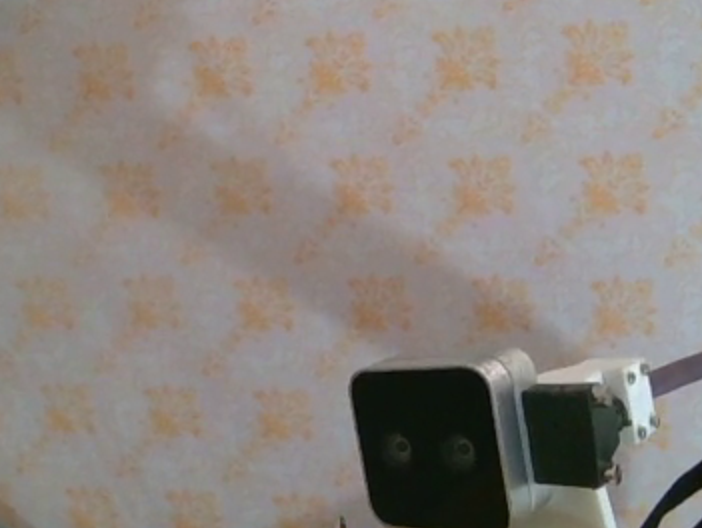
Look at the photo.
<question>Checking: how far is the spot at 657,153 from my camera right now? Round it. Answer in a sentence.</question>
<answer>It's roughly 23 inches from the lens.</answer>
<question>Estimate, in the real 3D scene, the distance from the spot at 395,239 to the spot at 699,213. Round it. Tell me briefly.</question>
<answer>About 9 inches apart.</answer>
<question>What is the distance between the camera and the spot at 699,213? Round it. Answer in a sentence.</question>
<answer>I'd say 23 inches.</answer>
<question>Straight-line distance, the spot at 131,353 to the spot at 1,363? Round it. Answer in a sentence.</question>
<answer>My estimate is 5 inches.</answer>
